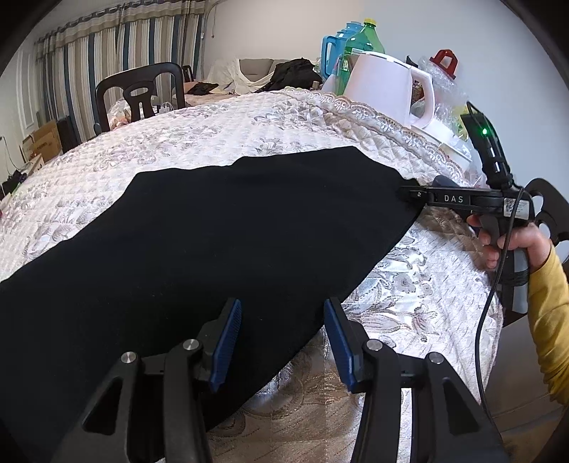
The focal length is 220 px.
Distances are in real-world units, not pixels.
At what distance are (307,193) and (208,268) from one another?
11.6cm

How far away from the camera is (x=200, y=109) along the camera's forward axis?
0.462 m

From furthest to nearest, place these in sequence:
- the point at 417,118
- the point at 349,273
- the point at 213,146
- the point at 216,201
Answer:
the point at 417,118
the point at 213,146
the point at 216,201
the point at 349,273

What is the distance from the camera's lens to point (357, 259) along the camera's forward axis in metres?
0.158

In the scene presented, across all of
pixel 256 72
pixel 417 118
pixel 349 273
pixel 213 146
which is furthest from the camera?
pixel 256 72

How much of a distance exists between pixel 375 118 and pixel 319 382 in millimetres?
409

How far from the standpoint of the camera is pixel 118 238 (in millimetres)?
143

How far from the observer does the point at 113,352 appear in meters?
0.091

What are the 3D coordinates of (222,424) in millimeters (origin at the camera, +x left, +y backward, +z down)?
(31, -84, 95)

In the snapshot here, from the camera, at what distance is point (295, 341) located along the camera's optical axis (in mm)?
118

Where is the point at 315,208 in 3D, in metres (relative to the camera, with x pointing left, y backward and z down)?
(-0.030, -0.188, -0.032)

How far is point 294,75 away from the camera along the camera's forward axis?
112.6 centimetres

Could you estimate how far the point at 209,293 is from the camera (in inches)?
5.00

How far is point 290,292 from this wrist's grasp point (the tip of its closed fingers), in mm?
9

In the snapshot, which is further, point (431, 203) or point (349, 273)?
point (431, 203)

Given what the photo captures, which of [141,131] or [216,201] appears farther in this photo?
[141,131]

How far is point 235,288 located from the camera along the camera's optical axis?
0.432ft

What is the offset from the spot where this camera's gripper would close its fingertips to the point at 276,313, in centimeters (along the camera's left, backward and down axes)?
(0.2, 0.6, 0.6)

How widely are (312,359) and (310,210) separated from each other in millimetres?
120

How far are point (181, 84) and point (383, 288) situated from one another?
3.371ft

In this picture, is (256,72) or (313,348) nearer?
(313,348)

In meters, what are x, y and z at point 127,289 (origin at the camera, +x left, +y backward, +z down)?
(0.102, -0.118, 0.029)

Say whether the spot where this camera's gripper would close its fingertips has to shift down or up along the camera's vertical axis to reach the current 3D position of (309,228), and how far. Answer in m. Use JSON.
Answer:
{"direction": "up", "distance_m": 0.048}

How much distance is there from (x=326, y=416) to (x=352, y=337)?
2.28 inches

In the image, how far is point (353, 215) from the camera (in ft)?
0.625

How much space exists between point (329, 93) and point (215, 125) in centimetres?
25.5

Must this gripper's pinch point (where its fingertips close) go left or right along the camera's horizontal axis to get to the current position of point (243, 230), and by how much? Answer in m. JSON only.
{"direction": "left", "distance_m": 0.028}
